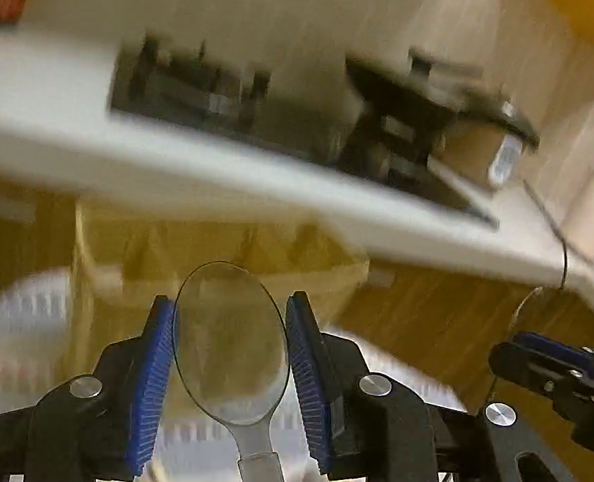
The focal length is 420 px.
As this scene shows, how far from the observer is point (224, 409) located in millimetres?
121

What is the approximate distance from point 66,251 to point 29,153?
123mm

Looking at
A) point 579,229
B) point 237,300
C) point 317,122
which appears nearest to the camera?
point 237,300

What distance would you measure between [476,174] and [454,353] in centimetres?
47.5

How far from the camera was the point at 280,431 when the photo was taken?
1.068 ft

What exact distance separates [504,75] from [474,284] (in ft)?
2.827

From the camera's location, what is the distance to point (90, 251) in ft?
0.761

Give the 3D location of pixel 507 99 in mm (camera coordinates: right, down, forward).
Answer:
(708, -440, 1208)

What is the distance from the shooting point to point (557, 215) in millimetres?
1218

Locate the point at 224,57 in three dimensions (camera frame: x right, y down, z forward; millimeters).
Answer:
(-158, -421, 895)

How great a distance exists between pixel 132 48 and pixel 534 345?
0.848 meters

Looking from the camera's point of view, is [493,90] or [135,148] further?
[493,90]

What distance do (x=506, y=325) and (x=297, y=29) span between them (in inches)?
32.94

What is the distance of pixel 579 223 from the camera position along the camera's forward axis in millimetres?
1021

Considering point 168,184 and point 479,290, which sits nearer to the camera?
point 168,184

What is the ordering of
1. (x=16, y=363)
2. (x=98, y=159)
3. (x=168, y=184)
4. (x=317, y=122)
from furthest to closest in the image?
(x=317, y=122)
(x=168, y=184)
(x=98, y=159)
(x=16, y=363)

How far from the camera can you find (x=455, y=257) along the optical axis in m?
0.625

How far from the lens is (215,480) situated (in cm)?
26.5

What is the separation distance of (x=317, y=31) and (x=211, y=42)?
0.262 metres

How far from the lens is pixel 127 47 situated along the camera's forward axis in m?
0.747

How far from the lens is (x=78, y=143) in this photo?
1.110 ft

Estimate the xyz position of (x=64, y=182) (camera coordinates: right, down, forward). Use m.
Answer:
(-0.218, -0.053, 0.352)

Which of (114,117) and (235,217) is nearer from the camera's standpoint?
(235,217)
